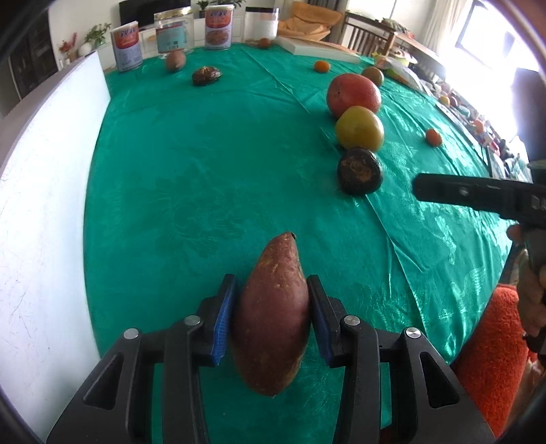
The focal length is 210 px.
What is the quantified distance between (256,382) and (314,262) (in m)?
0.087

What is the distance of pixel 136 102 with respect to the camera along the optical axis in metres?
0.221

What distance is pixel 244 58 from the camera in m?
0.320

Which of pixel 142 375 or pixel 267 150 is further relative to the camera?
pixel 267 150

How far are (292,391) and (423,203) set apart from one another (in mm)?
217

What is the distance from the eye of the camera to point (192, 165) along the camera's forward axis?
17.1 cm

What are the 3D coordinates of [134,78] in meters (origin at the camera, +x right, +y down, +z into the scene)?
(-0.262, -0.285, 0.267)

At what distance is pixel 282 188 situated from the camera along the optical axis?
16.9cm

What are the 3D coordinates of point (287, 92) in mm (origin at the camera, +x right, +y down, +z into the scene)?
(25, -190, 256)

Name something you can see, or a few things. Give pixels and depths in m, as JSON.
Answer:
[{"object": "sweet potato", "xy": [273, 317], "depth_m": 0.086}]

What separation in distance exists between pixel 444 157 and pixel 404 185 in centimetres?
17.2

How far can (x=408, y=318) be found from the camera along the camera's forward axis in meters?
0.127

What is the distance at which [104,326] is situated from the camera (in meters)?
0.100

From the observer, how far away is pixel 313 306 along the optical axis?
9.5 centimetres

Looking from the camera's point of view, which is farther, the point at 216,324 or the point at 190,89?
the point at 190,89

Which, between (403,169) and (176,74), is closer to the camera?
(403,169)

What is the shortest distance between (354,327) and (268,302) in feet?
0.128

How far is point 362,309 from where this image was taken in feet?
0.422
